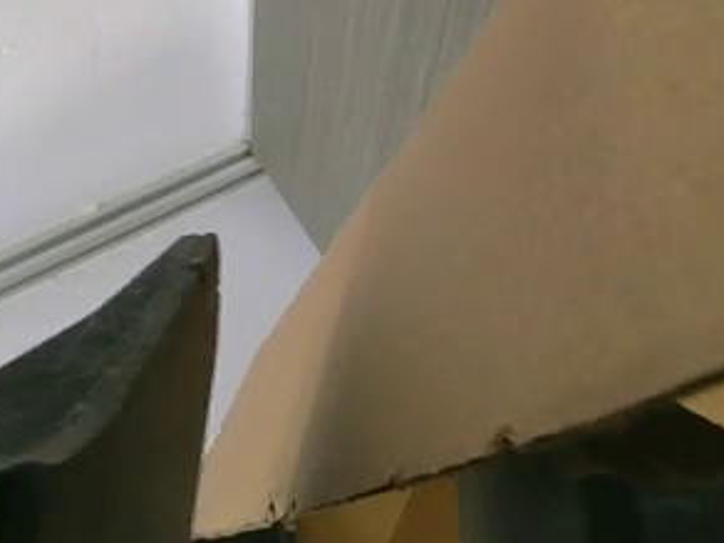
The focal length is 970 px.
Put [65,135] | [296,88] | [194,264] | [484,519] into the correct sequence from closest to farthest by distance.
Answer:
[484,519] → [194,264] → [296,88] → [65,135]

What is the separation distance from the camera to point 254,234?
35.02 inches

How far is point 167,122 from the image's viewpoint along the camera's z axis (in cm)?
80.8

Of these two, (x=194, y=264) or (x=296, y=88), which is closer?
(x=194, y=264)

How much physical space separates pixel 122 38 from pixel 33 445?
659mm

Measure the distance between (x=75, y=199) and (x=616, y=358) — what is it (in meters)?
0.800

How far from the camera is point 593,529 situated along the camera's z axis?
2.54 inches

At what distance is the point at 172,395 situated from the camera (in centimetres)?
11.6

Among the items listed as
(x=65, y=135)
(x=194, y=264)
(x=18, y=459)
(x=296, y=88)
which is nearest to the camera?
(x=18, y=459)

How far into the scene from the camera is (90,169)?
0.807m

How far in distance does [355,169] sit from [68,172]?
27.4 cm

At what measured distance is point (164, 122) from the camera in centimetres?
80.8

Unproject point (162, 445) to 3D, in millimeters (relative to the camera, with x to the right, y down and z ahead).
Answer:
(-22, 19, 111)

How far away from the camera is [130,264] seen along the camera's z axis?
860 millimetres

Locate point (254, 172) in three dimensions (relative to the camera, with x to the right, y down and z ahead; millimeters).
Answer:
(-101, -94, 906)

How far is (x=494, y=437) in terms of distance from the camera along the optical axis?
0.294 feet

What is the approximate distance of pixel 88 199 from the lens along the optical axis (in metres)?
0.840

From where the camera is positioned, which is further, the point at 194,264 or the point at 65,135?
the point at 65,135

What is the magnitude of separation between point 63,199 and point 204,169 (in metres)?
0.134

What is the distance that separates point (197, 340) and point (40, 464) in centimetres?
6.6

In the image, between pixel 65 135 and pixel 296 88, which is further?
pixel 65 135

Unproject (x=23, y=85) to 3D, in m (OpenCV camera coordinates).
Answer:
(-0.241, -0.132, 0.674)
